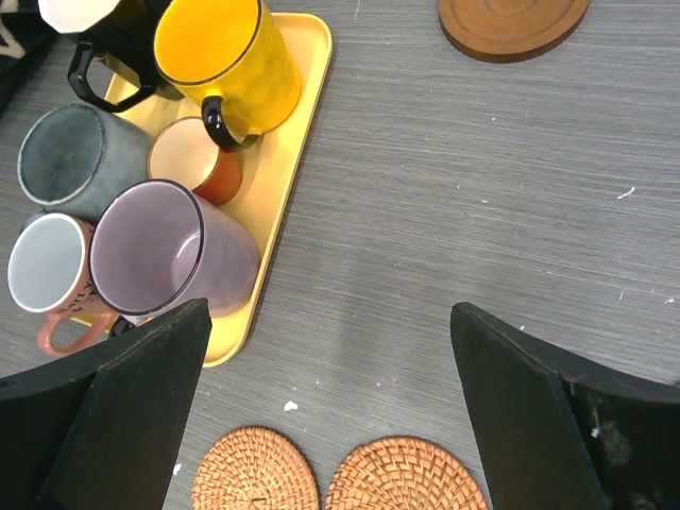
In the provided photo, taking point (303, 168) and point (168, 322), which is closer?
point (168, 322)

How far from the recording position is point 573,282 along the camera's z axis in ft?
0.882

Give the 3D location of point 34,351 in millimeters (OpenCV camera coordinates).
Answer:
(-278, 85, 383)

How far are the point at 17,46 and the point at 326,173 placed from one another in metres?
0.364

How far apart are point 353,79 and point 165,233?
196 millimetres

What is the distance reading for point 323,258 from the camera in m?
0.321

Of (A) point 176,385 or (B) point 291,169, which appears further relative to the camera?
(B) point 291,169

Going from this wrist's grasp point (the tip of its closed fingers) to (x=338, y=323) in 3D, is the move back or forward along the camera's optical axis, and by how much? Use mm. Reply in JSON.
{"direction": "forward", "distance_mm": 158}

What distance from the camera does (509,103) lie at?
30.4cm

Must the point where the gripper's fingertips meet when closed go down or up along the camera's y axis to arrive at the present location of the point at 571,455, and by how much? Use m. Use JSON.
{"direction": "down", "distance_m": 0.017}

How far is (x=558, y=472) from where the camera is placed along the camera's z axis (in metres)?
0.079

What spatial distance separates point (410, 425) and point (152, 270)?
0.216 metres

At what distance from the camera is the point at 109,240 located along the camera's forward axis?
283mm

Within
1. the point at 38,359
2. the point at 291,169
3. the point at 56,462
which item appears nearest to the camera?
the point at 56,462

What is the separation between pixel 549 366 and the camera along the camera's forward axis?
0.086 metres

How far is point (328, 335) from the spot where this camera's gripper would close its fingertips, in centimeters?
16.3

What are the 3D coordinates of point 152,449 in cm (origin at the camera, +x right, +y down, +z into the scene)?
(-4.6, 4.8, 10.5)

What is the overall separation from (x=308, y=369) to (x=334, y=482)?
7.8cm

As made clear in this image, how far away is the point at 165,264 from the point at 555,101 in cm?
31.1

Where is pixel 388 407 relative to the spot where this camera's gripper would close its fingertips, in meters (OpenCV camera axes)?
(0.039, 0.084, 0.137)

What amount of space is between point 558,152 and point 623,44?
3.55 inches

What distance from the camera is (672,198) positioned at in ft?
0.862

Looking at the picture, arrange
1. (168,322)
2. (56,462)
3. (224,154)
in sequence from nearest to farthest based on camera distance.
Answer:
1. (56,462)
2. (168,322)
3. (224,154)

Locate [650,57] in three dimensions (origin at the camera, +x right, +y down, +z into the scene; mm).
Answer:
(217, -138, 283)

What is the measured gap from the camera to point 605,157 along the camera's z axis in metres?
0.278

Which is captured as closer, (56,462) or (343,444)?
(56,462)

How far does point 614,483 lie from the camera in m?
0.066
